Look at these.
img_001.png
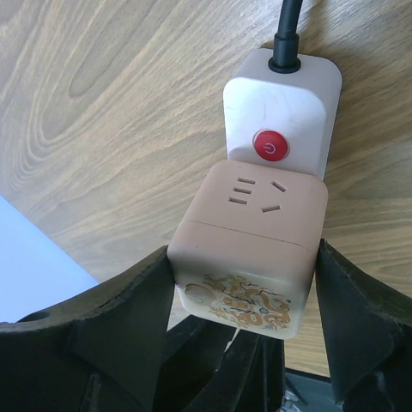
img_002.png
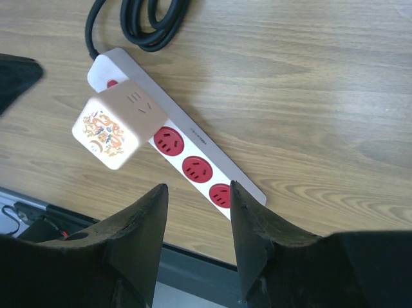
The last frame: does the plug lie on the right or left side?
Left.
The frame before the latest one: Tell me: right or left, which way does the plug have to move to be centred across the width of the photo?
Left.
